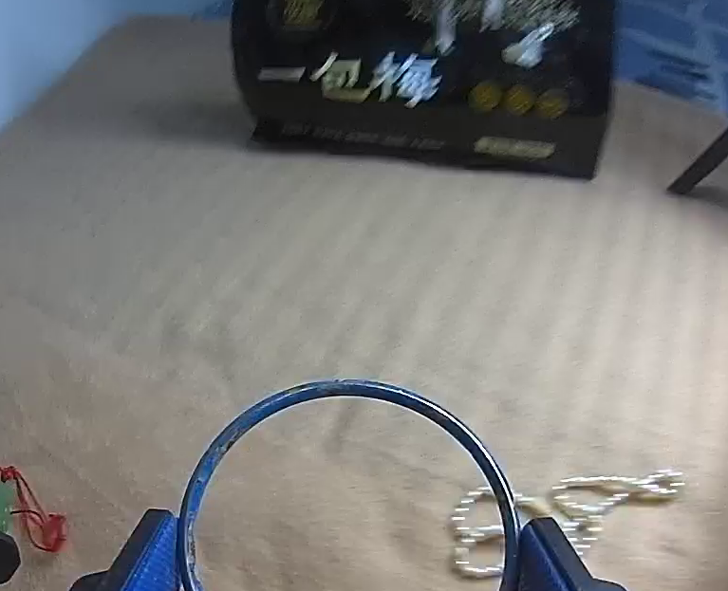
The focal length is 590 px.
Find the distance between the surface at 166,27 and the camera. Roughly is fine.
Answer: 558 mm
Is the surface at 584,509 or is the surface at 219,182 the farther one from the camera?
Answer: the surface at 219,182
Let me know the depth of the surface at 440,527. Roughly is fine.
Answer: 214 mm
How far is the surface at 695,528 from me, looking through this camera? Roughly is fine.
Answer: 202 mm
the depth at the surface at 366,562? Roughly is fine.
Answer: 206 mm
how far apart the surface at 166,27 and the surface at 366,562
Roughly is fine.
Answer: 569 mm
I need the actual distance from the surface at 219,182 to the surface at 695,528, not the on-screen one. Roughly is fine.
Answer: 337 mm
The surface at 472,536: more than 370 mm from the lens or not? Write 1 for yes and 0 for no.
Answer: 0
